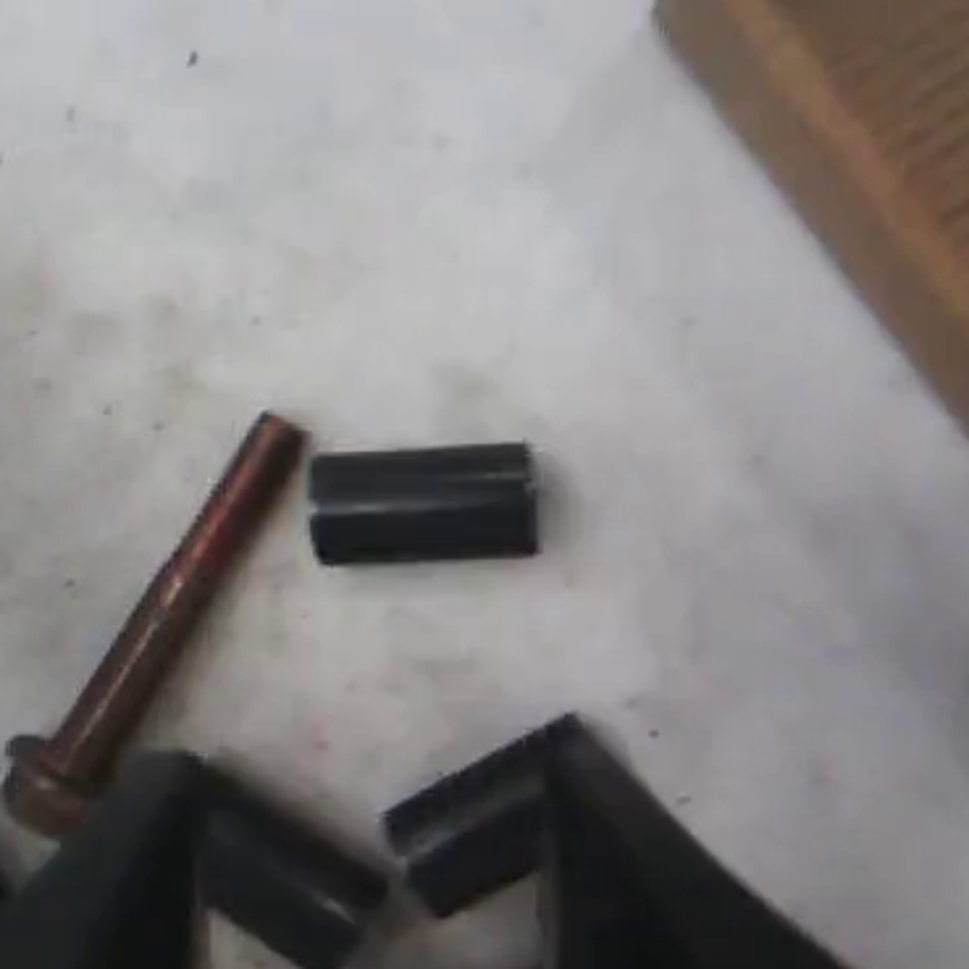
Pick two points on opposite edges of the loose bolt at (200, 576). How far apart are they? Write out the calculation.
Real size ≈ 7.4 cm
Opposite edges: (16, 819), (308, 434)
Size in pixels = sqrt((308 - 16)^2 + (819 - 434)^2) = 483 px
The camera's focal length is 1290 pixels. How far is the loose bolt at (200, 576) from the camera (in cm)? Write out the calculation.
Depth = focal length * real size / size in pixels = 1290 * 7.4 / 483 = 19.8 cm
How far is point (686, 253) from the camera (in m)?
0.20
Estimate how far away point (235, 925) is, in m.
0.21
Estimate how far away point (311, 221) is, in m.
0.21
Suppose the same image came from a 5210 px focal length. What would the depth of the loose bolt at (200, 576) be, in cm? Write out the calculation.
Depth = focal length * real size / size in pixels = 5210 * 7.4 / 483 = 79.8 cm
